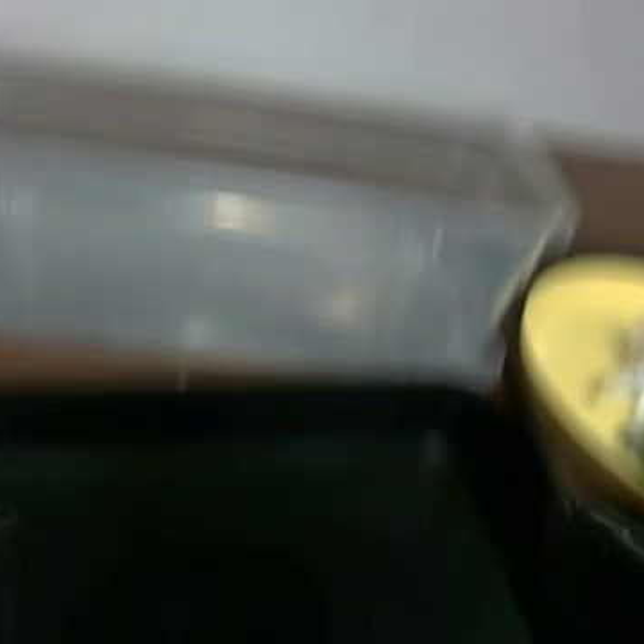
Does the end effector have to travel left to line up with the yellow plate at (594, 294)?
No
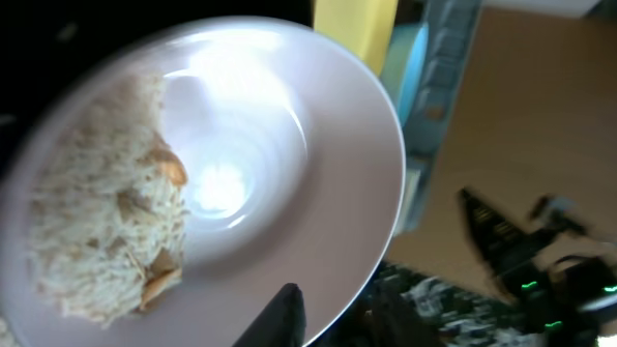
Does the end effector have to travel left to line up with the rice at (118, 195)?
Yes
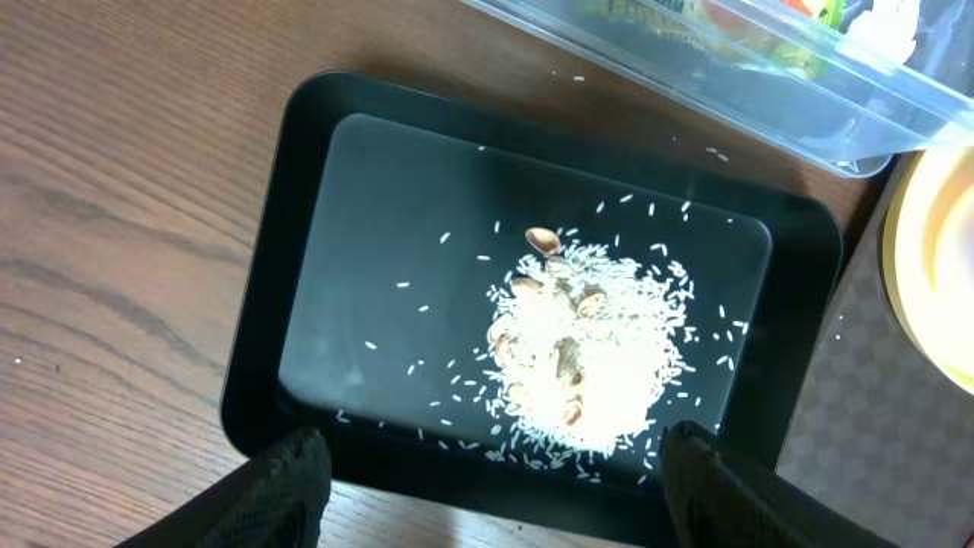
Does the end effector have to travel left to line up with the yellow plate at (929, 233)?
No
